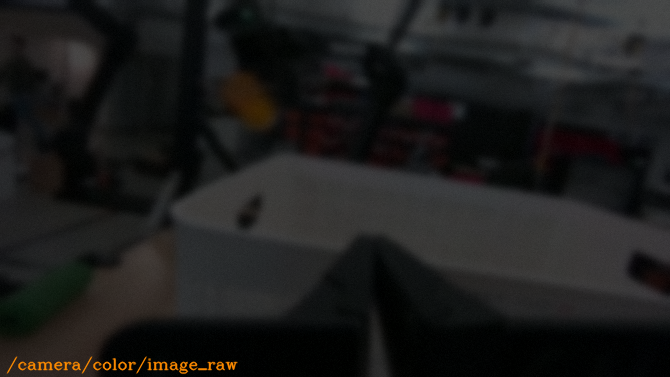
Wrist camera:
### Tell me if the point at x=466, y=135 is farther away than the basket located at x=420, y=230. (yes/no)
Yes.

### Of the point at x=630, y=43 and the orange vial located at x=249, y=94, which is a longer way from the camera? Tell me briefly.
Farther: the point at x=630, y=43

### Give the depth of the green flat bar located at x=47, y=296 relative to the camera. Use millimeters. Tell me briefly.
The depth is 364 millimeters.

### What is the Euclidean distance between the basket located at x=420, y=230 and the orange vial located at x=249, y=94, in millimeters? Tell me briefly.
264 millimeters

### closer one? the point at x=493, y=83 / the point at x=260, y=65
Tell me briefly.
The point at x=260, y=65 is in front.

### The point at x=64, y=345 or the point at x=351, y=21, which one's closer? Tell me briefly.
The point at x=64, y=345 is closer to the camera.

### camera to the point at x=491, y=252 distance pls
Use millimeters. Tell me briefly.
413 millimeters or so.

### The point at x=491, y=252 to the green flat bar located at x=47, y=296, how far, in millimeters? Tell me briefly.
509 millimeters or so.

